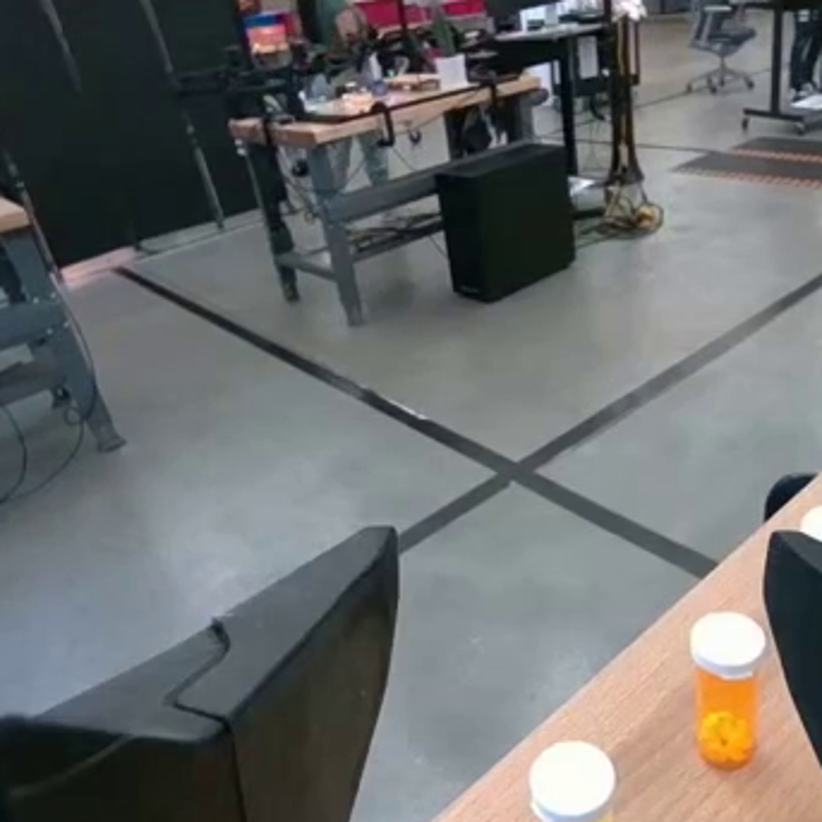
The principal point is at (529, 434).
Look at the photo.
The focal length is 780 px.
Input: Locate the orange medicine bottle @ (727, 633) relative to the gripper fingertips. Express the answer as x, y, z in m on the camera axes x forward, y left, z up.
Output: 0.173, -0.063, -0.054
